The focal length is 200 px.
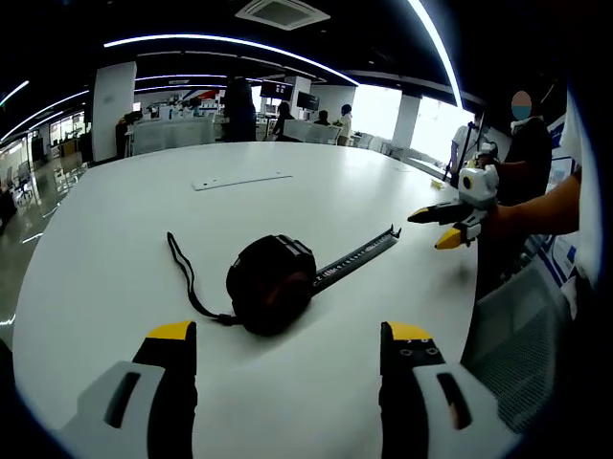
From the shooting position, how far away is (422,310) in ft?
0.745

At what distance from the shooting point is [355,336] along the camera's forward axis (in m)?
0.190

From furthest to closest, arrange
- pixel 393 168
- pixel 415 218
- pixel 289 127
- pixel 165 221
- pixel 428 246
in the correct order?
pixel 289 127 > pixel 393 168 > pixel 428 246 > pixel 415 218 > pixel 165 221

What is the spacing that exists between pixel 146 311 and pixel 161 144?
97.1 centimetres

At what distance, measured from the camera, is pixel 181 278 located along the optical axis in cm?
21.3

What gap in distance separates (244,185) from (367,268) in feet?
1.146

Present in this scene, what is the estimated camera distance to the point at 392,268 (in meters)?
0.298

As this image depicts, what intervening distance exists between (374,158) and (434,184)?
1.690 ft

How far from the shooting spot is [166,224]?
0.297 m

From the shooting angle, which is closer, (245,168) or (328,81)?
(245,168)

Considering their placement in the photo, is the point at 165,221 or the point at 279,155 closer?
the point at 165,221

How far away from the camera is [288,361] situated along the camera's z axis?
15.8 cm

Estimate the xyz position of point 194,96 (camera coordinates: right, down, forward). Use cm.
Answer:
(-311.0, -412.6, 445.3)

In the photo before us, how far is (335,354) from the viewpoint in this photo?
170 mm

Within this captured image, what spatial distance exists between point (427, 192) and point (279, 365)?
100.1 centimetres

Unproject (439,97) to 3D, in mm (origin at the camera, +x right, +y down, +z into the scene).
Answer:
(3770, -3650, 3476)

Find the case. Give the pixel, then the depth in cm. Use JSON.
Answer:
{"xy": [270, 283], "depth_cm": 15.3}

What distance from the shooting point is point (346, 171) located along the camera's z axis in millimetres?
785
